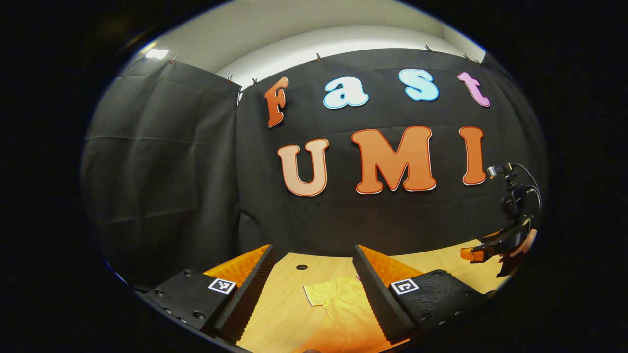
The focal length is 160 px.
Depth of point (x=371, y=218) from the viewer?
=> About 69.6 cm from the camera.
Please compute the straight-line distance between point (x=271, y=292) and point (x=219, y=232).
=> They're about 49.7 cm apart.
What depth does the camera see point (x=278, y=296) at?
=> It's about 42.1 cm away.
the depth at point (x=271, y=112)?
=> Point (x=271, y=112) sits about 100.6 cm away.
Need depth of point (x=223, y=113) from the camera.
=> Depth: 100.2 cm.
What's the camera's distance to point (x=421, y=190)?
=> About 58.6 cm.
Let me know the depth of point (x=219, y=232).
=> 72.9 cm.
